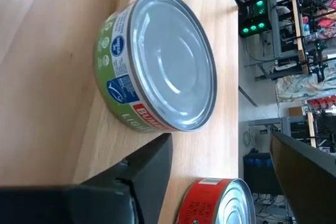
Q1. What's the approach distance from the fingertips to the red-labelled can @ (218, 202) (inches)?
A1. 0.6in.

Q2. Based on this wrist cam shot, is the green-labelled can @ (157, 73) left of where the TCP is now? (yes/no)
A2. Yes.

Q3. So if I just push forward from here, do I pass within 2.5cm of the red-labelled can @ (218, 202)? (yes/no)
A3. No.

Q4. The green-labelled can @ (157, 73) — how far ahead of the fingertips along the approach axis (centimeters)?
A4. 1.4cm.

